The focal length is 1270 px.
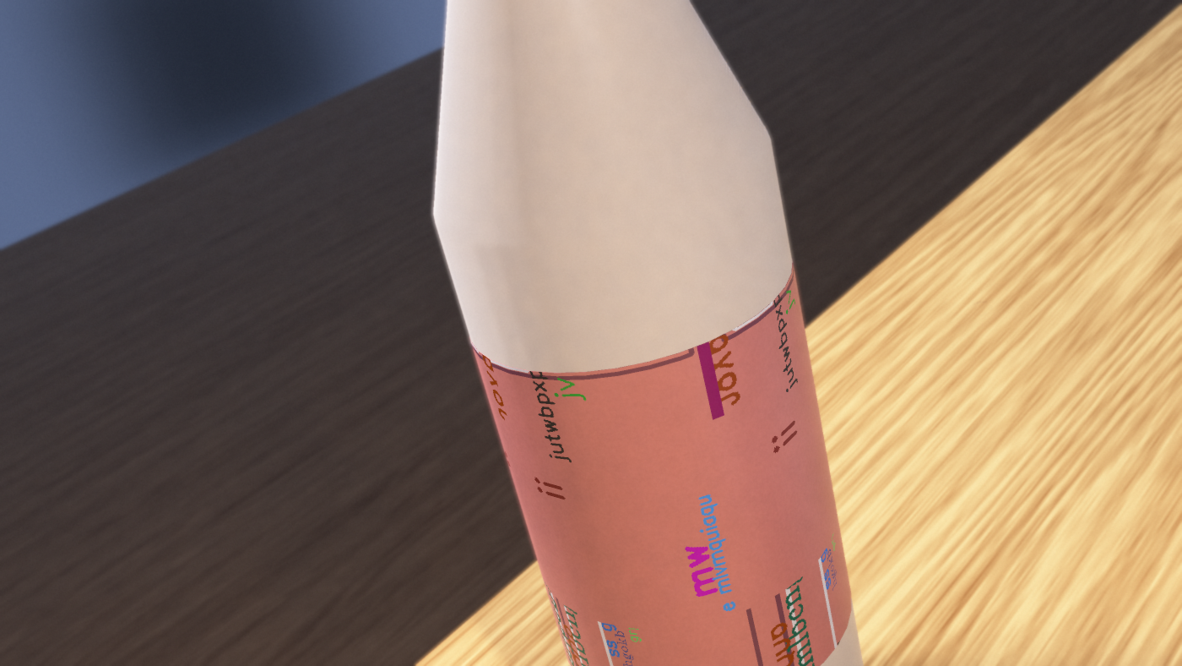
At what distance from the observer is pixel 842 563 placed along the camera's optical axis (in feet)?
0.810

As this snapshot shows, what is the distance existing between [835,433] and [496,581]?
164.7cm

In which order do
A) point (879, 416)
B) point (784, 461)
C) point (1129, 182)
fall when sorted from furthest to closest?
point (1129, 182) → point (879, 416) → point (784, 461)

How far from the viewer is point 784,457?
222mm

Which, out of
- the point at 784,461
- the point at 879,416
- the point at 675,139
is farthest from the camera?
the point at 879,416

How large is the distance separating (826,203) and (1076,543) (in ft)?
9.122

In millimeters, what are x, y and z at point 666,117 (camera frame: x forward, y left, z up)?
(195, -12, 33)

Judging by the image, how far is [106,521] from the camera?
244.7 centimetres

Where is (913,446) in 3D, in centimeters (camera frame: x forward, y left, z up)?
(37.0, -9.4, -3.3)

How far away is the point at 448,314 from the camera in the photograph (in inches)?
116.59

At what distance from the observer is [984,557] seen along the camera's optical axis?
31.9cm

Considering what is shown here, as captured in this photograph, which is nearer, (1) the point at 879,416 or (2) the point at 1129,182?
(1) the point at 879,416

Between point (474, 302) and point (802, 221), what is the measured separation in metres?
2.821

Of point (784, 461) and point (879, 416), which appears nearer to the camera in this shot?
point (784, 461)

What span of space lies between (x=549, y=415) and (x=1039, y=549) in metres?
0.163

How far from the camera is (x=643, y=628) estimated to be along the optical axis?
0.229m

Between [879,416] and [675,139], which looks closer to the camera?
[675,139]

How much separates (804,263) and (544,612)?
248.0 cm

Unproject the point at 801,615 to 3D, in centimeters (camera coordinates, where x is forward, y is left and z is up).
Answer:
(23.4, -3.9, -5.2)

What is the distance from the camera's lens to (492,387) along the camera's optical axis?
0.223 metres

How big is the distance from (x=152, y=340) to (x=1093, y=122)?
3019 millimetres

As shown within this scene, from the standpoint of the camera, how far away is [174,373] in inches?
119.26

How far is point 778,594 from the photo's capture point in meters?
0.229
